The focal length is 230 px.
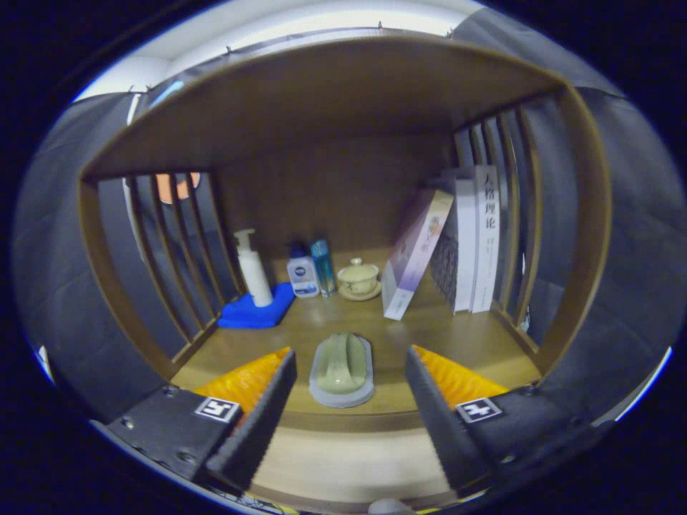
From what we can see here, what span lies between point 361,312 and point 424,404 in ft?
1.084

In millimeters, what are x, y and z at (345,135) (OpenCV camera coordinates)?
(0, -264, 377)

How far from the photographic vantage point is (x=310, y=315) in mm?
423

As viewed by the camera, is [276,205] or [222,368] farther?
[276,205]

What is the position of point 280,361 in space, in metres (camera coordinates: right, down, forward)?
(-0.038, 0.069, 0.117)

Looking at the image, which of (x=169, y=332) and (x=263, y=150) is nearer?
(x=263, y=150)

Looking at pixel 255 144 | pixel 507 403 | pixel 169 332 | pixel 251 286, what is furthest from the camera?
pixel 169 332

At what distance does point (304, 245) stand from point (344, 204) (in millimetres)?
131

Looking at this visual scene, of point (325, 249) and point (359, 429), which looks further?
point (325, 249)

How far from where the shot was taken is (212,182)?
0.440 metres

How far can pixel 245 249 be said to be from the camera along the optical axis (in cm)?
43.6

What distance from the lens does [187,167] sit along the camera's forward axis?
336mm

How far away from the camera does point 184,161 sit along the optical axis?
0.298 meters

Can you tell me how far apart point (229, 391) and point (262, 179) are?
0.469 m

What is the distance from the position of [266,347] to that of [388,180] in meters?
0.415

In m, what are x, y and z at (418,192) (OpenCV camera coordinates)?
(0.131, -0.132, 0.378)

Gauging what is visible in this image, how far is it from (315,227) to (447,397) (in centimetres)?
44.1

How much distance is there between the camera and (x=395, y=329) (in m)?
0.342

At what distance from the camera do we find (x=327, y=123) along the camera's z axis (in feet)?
0.985

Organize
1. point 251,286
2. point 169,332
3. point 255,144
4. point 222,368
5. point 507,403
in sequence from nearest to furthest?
point 507,403
point 222,368
point 255,144
point 251,286
point 169,332

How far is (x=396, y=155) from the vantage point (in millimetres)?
405

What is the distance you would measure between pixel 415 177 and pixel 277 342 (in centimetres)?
43.2

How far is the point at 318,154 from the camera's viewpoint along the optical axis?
1.375 feet
